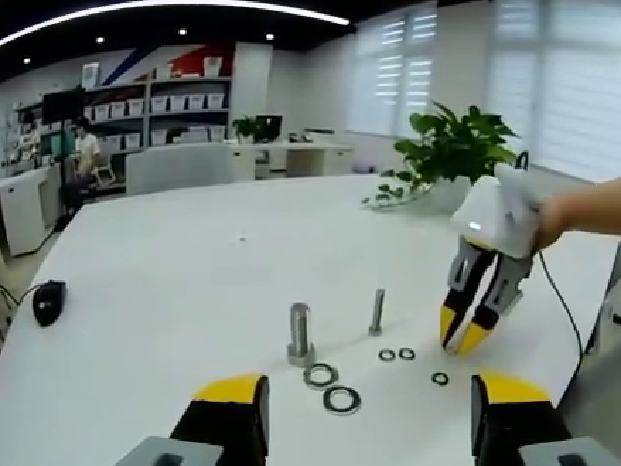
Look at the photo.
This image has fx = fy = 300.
point (x=337, y=26) observed depth: 391 cm
point (x=386, y=299) range from camera: 42 cm
viewer distance to point (x=194, y=136): 419 cm
line length point (x=323, y=320) to point (x=327, y=47): 519 cm
point (x=323, y=320) range from camera: 37 cm
farther item, point (x=327, y=47) vs point (x=406, y=305): Point (x=327, y=47)
point (x=386, y=299) ↔ point (x=345, y=46) distance: 465 cm
point (x=194, y=136) to point (x=337, y=26) dist: 277 cm
